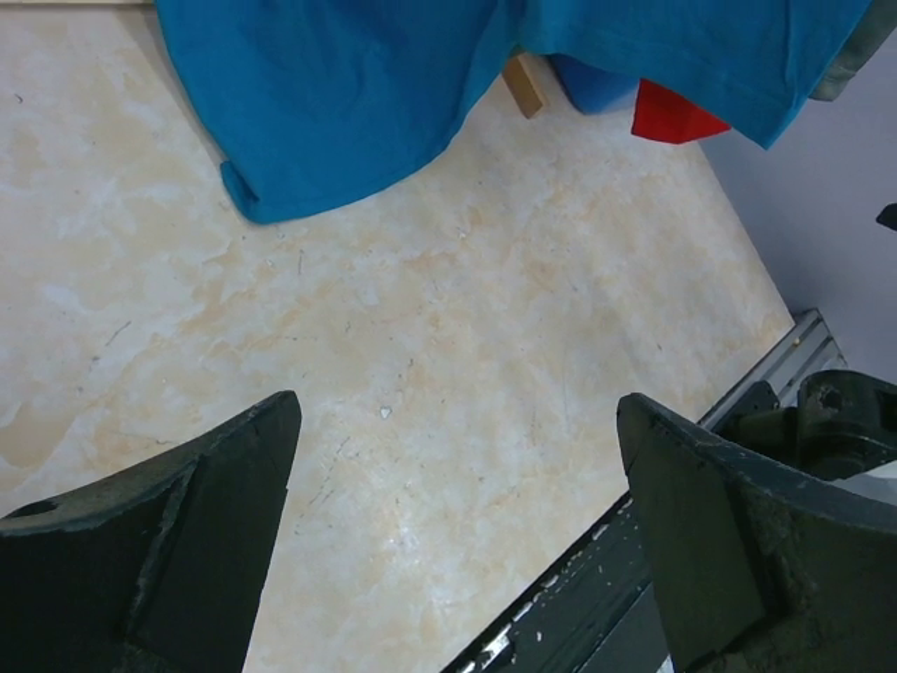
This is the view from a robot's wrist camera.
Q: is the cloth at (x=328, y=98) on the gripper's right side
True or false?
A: False
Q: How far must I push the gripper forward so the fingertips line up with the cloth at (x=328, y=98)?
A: 0.33 metres
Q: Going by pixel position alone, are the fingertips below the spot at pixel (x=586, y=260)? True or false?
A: True
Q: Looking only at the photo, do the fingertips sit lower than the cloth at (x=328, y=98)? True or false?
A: True
